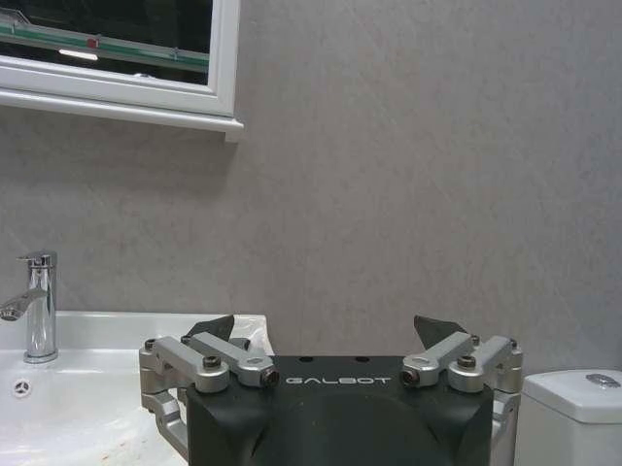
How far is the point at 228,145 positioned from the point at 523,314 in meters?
0.864

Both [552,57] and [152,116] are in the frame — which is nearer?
[152,116]

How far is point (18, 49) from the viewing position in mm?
633

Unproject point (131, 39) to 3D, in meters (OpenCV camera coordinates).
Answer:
(-0.306, -0.352, 0.667)

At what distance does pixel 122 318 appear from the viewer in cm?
74.1

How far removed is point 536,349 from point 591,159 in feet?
1.787

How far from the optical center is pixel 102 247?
2.462ft

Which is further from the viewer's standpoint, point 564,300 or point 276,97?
point 564,300

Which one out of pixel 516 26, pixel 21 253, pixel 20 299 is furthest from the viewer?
pixel 516 26

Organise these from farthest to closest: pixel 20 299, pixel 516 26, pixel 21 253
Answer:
1. pixel 516 26
2. pixel 21 253
3. pixel 20 299

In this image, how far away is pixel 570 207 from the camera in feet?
3.337

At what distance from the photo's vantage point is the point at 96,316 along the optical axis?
73.2cm

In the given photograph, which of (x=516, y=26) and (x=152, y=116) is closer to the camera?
(x=152, y=116)

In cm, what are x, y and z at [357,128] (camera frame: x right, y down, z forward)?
(12.1, -24.8, 86.7)

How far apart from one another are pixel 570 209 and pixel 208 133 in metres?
0.965

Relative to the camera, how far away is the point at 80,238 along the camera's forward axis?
0.740m

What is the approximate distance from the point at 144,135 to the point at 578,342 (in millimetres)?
1226

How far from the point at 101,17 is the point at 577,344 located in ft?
4.466

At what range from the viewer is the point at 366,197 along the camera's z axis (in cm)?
87.9

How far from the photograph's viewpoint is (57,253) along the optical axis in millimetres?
732

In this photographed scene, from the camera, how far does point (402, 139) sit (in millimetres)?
896

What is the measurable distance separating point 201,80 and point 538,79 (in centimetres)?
86.5

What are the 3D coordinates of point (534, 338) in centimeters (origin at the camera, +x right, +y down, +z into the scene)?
(61.8, 27.4, 100.5)
